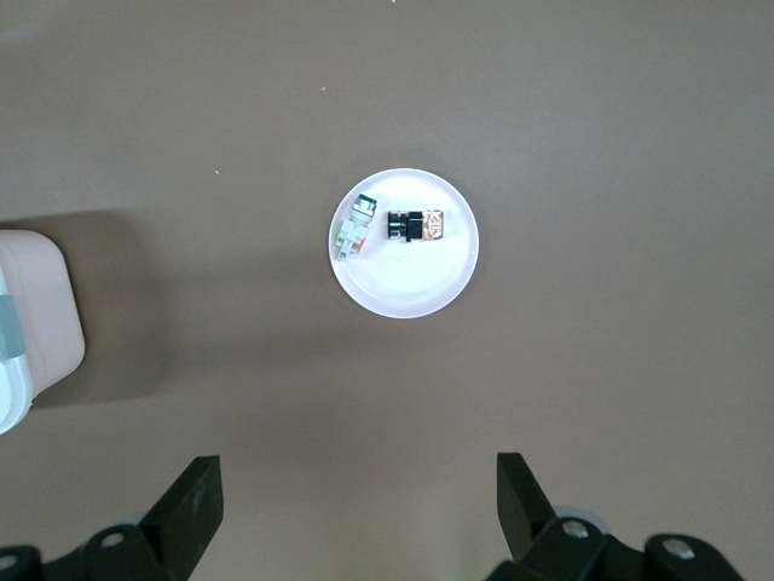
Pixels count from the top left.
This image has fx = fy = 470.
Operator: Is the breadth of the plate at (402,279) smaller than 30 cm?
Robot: yes
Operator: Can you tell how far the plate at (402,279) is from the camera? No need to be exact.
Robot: 60 cm
